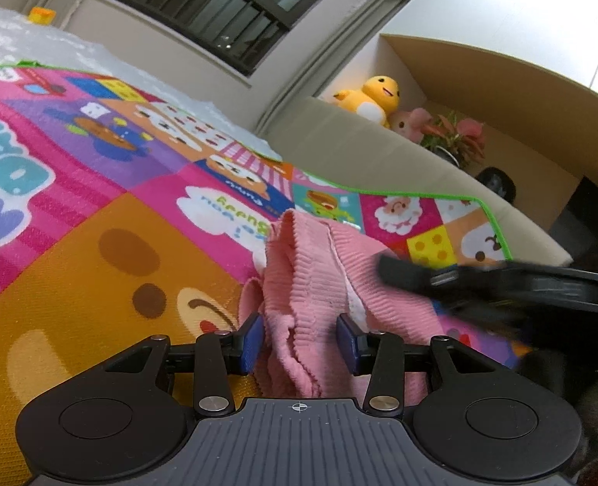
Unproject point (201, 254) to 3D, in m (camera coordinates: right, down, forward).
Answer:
(-0.071, 0.008, 0.202)

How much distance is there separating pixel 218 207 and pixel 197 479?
28.7 centimetres

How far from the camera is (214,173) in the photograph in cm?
40.4

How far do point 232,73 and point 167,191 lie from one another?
1.93m

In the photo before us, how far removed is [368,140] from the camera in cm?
86.9

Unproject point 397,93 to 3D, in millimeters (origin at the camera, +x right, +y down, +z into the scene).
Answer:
(479, -733, 1222)

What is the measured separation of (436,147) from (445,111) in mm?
769

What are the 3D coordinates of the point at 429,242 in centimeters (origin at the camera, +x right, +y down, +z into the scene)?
(29.0, -0.3, 59.6)

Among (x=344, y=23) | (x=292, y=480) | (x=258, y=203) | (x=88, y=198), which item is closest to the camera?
(x=292, y=480)

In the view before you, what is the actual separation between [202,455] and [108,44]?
2.21 m

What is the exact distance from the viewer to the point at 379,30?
1.21 meters

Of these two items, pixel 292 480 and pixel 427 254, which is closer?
pixel 292 480

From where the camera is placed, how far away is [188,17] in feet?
4.80

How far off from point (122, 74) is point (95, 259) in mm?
740

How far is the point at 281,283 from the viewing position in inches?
6.26

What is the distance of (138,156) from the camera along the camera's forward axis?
0.26 metres

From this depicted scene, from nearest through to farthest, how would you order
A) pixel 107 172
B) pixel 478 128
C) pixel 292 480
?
pixel 292 480 < pixel 107 172 < pixel 478 128

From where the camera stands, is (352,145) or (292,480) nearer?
(292,480)

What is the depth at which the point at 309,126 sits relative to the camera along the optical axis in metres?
1.12

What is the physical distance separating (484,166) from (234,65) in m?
1.76

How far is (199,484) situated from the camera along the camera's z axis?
3.5 cm

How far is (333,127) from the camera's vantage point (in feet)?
3.34

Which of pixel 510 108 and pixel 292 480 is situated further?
pixel 510 108
